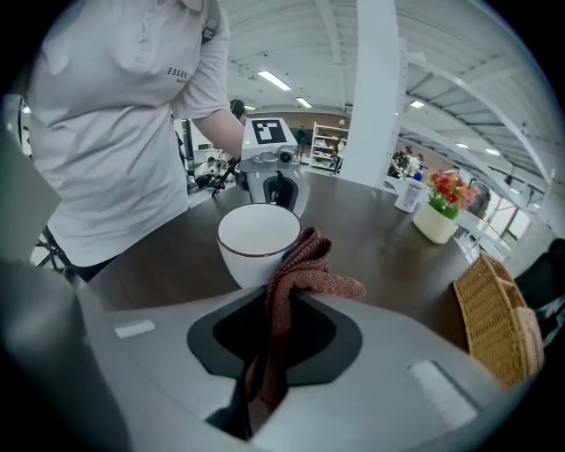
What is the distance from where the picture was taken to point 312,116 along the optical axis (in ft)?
13.16

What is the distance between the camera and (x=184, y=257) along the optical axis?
184 millimetres

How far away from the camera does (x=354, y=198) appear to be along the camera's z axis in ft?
1.39

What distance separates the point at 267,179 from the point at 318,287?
16.5 cm

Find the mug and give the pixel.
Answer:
(259, 244)

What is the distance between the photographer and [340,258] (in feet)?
0.69

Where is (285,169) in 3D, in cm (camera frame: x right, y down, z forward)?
(0.7, -8.5, 21.3)

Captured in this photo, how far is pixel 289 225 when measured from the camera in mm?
122

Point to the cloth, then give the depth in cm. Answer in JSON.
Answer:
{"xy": [305, 264], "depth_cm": 10.1}

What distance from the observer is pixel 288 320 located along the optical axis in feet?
0.28

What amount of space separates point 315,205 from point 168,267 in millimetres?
355

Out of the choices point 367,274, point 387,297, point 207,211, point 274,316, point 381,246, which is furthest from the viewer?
point 207,211

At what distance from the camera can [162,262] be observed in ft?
0.55

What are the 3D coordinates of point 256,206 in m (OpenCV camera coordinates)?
(-0.026, -0.016, 0.137)

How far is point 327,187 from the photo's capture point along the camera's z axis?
1.607ft

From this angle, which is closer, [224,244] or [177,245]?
[224,244]

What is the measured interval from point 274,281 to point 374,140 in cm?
86.6

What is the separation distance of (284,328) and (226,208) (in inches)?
11.45

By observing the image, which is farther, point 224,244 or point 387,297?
point 387,297
